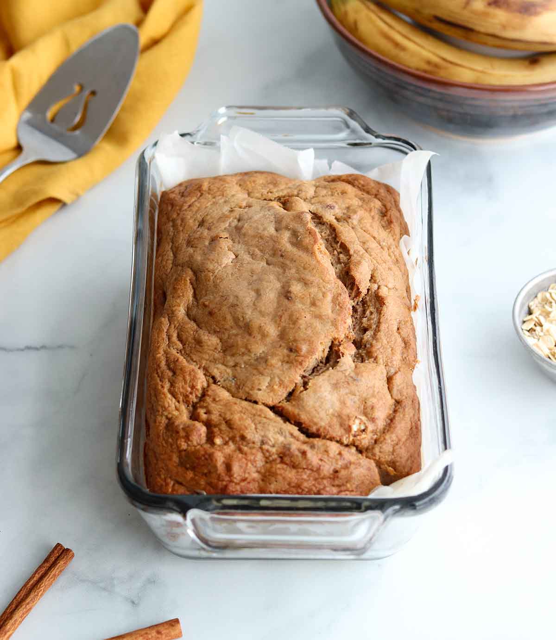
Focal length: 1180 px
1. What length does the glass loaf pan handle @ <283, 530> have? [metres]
Around 0.079 metres
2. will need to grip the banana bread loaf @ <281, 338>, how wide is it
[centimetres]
Around 11.2 centimetres
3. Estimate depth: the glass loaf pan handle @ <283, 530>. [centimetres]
Around 49.2 centimetres
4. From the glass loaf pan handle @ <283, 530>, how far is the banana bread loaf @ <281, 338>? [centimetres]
Around 8.1 centimetres
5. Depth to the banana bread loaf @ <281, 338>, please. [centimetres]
Around 50.2 centimetres
